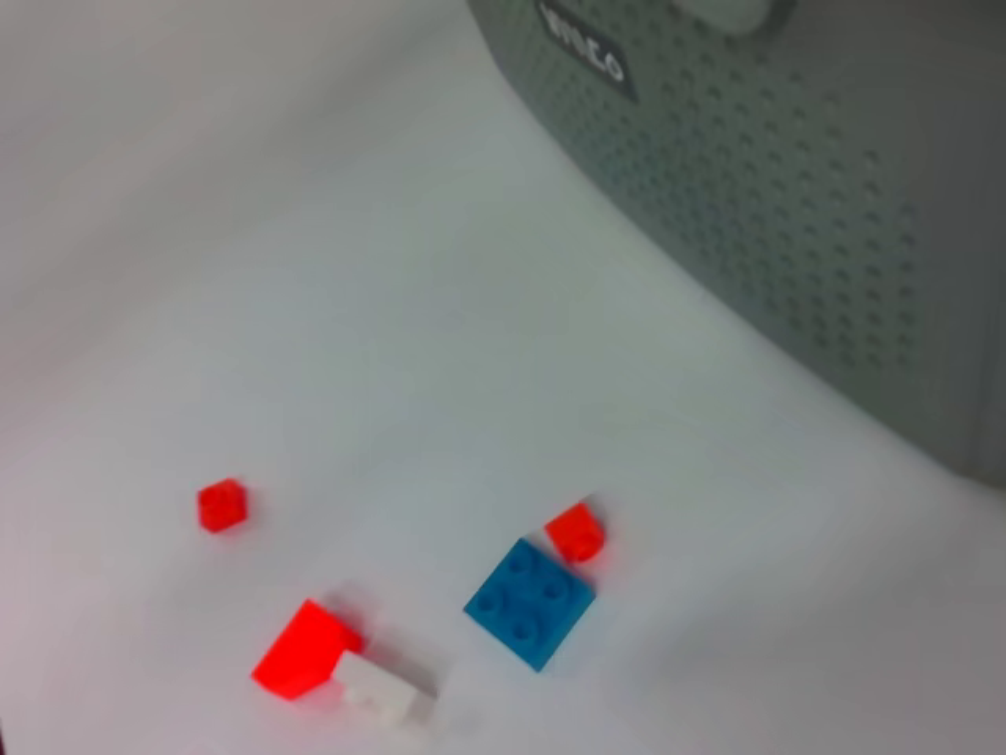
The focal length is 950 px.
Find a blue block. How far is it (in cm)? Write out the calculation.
Position in the image: (528, 604)
Endpoints: (494, 572), (568, 633)
Span in the image = sqrt((568 - 494)^2 + (633 - 572)^2) = 96 px
Physical span ≈ 3.2 cm
Distance = focal length * physical span / span in the image = 950 * 3.2 / 96 = 31.7 cm
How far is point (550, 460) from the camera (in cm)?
34.4
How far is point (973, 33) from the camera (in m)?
0.150
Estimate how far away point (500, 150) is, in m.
0.432
